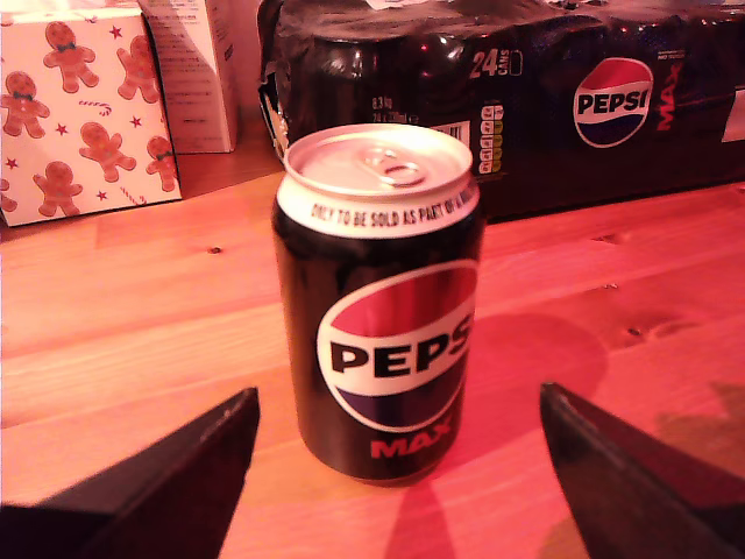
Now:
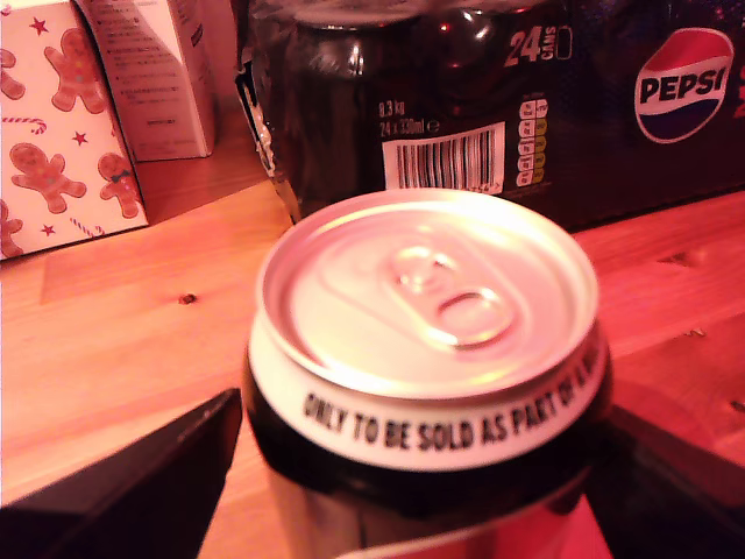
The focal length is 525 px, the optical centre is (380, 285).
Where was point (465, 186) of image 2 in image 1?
hidden
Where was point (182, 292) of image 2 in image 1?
[210, 246]
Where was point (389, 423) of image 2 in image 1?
[356, 213]
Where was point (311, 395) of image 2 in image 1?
[315, 205]
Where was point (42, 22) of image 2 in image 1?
[118, 29]
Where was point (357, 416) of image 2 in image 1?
[340, 211]
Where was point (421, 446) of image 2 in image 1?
[372, 225]
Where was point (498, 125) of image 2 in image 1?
[465, 122]
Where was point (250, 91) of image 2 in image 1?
[271, 97]
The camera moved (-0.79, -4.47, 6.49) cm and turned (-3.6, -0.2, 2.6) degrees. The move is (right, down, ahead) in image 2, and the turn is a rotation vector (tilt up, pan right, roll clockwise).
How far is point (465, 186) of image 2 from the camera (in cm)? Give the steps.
In image 1: hidden, so can't triangulate
Depth ~ 25.2 cm
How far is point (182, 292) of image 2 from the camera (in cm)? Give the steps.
In image 1: (210, 246)
Lens distortion: small
With the camera's turn undone = (210, 246) rotated by (3.6, 0.2, -2.6) degrees = (209, 220)
Disparity in y = 220 - 292 = -72 px
Pixels from centre = 220 - 285 = -65 px
Depth = (focal length * move down - pixels from centre * move ahead) / disparity = (525 * (-4.47) - (-65) * 6.49) / (-72) = (-2346.75 - (-421.85)) / (-72) = -1924.9 / (-72) = 26.7 cm
